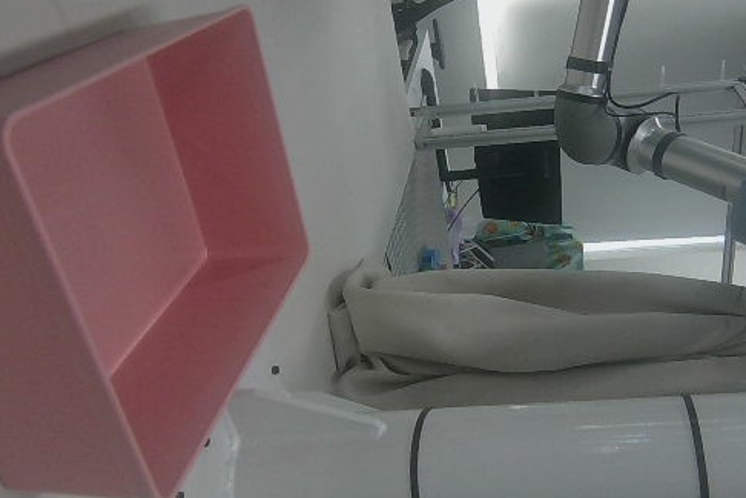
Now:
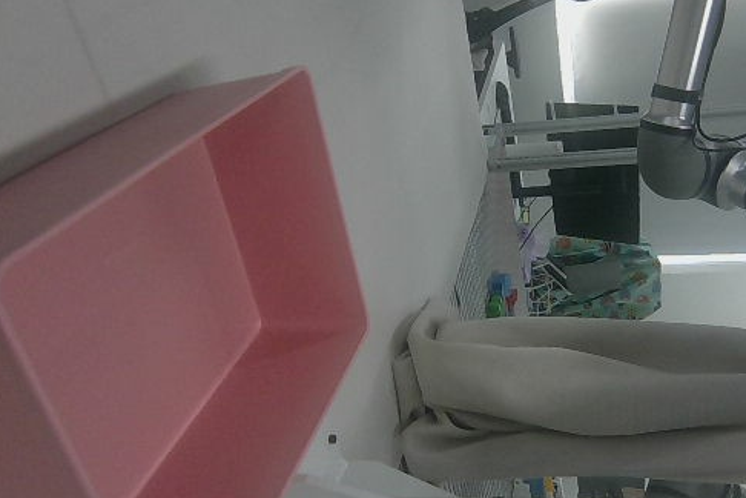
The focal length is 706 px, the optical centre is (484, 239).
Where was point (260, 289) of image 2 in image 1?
[205, 221]
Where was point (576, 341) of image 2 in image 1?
[501, 291]
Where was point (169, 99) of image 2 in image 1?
[120, 32]
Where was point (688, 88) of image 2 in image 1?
[599, 59]
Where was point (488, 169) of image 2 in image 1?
[416, 148]
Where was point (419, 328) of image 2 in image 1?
[354, 280]
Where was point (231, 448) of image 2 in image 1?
[187, 348]
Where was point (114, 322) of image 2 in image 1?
[77, 228]
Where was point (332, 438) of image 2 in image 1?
[275, 369]
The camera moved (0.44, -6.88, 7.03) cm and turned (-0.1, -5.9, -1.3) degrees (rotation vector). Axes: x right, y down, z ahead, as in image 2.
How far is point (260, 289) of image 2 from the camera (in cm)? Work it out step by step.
In image 1: (205, 221)
Lens distortion: small
With the camera's turn undone = (205, 221) rotated by (0.1, 5.9, 1.3) degrees = (286, 215)
Parallax in y = 215 − 289 = -74 px
Pixels from centre = 215 − 239 = -24 px
Depth = (focal length × move down − pixels from centre × move ahead) ÷ parallax = (706 × (-6.88) − (-24) × 7.03) ÷ (-74) = (-4857.28 − (-168.72)) ÷ (-74) = -4688.56 ÷ (-74) = 63.4 cm
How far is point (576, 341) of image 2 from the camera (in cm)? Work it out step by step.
In image 1: (501, 291)
Lens distortion: small
With the camera's turn undone = (501, 291) rotated by (0.1, 5.9, 1.3) degrees = (573, 291)
Parallax in y = 291 − 341 = -50 px
Pixels from centre = 291 − 239 = 52 px
Depth = (focal length × move down − pixels from centre × move ahead) ÷ parallax = (706 × (-6.88) − 52 × 7.03) ÷ (-50) = (-4857.28 − 365.56) ÷ (-50) = -5222.84 ÷ (-50) = 104.5 cm
